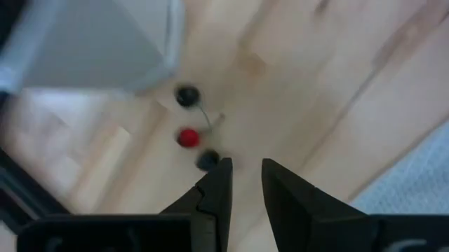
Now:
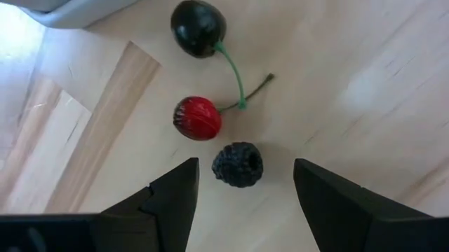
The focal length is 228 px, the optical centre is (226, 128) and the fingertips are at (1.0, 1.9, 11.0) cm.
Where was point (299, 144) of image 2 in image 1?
[240, 148]
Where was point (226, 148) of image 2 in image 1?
[203, 155]
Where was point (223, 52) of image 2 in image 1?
[199, 106]
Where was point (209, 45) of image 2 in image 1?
[192, 104]
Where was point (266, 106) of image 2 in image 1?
[222, 130]
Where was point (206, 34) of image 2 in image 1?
[190, 99]
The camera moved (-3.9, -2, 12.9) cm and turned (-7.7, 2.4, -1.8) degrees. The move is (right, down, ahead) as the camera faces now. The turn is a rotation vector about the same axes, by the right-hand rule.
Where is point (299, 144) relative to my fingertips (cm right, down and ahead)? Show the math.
Same point in image 1: (240, 148)
Lens distortion: small
Without the rotation = (240, 148) rotated by (7.7, -2.4, 1.8) degrees = (230, 118)
Parallax in x = 230 − 299 = -69 px
Pixels from centre = 230 − 226 = 4 px
Depth = (focal length × move right − pixels from centre × move ahead) / parallax = (228 × (-3.9) − 4 × 12.9) / (-69) = (-889.2 − 51.6) / (-69) = -940.8 / (-69) = 13.6 cm
Right of the camera = (x − centre x) × depth / focal length = (299 − 226) × 13.6 / 228 = 4.4 cm
Down from the camera = (y − centre y) × depth / focal length = (144 − 128) × 13.6 / 228 = 1.0 cm
Offset = (right, down, depth) − fingertips = (4.4, 1.0, 13.6) − (1.0, 1.9, 11.0) = (3.4, -0.9, 2.6) cm
Between the fingers? no
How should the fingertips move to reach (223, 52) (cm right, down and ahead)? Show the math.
Same point in image 1: (199, 106)
Lens distortion: small
Without the rotation = (199, 106) rotated by (7.7, -2.4, 1.8) degrees = (190, 73)
Parallax in x = 190 − 223 = -33 px
Pixels from centre = 190 − 226 = -36 px
Depth = (focal length × move right − pixels from centre × move ahead) / parallax = (228 × (-3.9) − (-36) × 12.9) / (-33) = (-889.2 − (-464.4)) / (-33) = -424.8 / (-33) = 12.9 cm
Right of the camera = (x − centre x) × depth / focal length = (223 − 226) × 12.9 / 228 = -0.2 cm
Down from the camera = (y − centre y) × depth / focal length = (52 − 128) × 12.9 / 228 = -4.3 cm
Offset = (right, down, depth) − fingertips = (-0.2, -4.3, 12.9) − (1.0, 1.9, 11.0) = (-1.2, -6.2, 1.9) cm
Between the fingers? no
